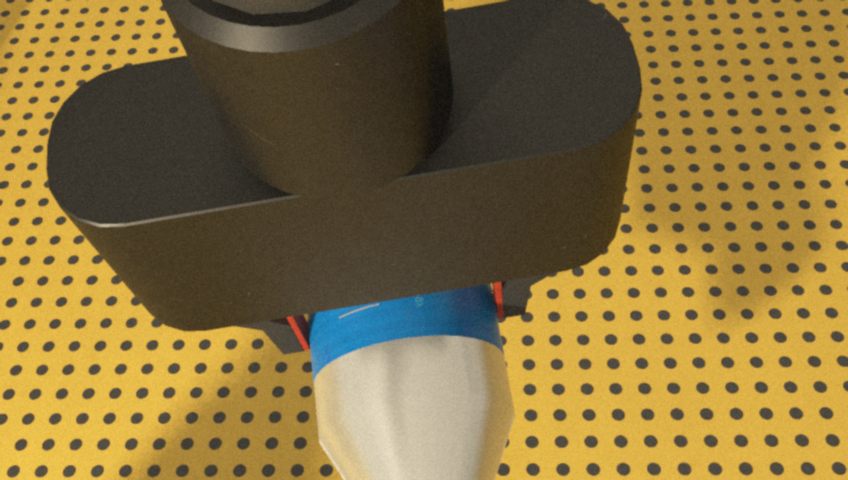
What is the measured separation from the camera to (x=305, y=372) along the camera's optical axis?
48.8cm

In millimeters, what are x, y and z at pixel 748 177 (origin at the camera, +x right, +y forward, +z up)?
(173, 540, 33)

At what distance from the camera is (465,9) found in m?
0.242

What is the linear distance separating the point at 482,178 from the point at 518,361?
0.268 meters

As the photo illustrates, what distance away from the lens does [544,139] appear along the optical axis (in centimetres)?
22.3

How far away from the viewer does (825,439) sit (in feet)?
1.475

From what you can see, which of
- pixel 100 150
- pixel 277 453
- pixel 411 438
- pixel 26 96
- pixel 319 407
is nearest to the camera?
pixel 100 150

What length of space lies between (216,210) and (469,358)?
0.118 meters

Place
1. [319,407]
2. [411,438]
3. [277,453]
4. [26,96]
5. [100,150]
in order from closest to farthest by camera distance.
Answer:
[100,150] → [411,438] → [319,407] → [277,453] → [26,96]

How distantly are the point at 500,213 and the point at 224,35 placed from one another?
9.1 cm

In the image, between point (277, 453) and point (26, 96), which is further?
point (26, 96)

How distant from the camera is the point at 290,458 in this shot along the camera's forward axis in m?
0.462

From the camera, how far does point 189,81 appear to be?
9.45 inches

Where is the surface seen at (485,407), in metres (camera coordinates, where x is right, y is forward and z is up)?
(0.019, 0.312, -0.052)

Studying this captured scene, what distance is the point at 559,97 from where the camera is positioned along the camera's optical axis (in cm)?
22.8

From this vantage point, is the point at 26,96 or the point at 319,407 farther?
the point at 26,96

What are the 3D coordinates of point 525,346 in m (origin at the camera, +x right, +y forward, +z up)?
(0.049, 0.488, -0.051)

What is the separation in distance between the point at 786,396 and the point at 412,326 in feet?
0.755

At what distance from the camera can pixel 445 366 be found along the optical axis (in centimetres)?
31.0

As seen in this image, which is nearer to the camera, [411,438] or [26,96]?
[411,438]

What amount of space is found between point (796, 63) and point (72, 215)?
47.6cm

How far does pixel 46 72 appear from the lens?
62.6 cm

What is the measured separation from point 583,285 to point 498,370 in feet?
0.630
